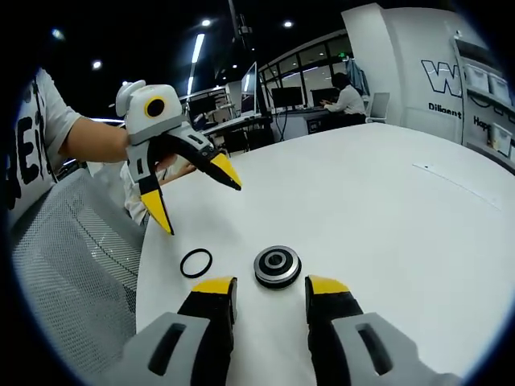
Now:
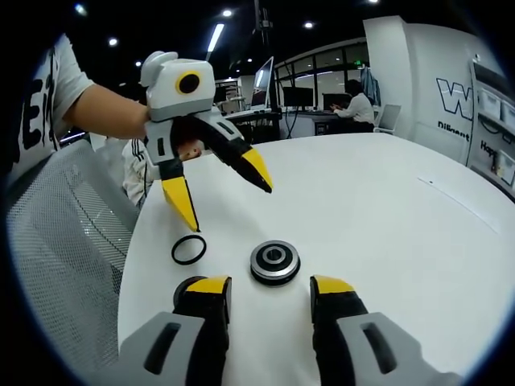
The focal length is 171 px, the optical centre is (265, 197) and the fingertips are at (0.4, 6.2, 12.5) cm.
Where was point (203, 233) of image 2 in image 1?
[207, 246]
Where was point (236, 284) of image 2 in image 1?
[242, 289]
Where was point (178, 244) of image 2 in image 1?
[185, 258]
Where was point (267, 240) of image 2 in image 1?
[268, 246]
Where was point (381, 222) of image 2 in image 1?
[377, 215]
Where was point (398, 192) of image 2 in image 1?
[393, 182]
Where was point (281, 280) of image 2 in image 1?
[284, 283]
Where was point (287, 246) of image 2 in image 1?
[287, 250]
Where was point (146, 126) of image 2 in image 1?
[127, 150]
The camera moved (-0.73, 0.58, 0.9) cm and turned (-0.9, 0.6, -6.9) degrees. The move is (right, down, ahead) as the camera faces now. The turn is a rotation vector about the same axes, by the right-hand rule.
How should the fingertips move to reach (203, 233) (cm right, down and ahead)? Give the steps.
Same point in image 1: (207, 246)
Lens distortion: small
With the camera's turn undone = (207, 246) rotated by (0.9, -0.6, 6.9) degrees = (200, 236)
Shift in x = 200 − 203 = -3 px, too small to triangulate
Depth ≈ 19.7 cm
Right of the camera ≈ -7.7 cm
Down from the camera ≈ 4.4 cm
Offset = (right, down, depth) − fingertips = (-7.7, 4.4, 19.7) − (0.4, 6.2, 12.5) = (-8.1, -1.8, 7.2) cm
Would closing now pinch that exact spot? no
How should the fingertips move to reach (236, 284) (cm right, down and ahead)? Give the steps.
Same point in image 1: (242, 289)
Lens distortion: too large to triangulate
Depth ≈ 13.5 cm
Right of the camera ≈ -2.5 cm
Down from the camera ≈ 7.6 cm
Offset = (right, down, depth) − fingertips = (-2.5, 7.6, 13.5) − (0.4, 6.2, 12.5) = (-2.9, 1.4, 1.0) cm
Would closing now pinch that exact spot? maybe
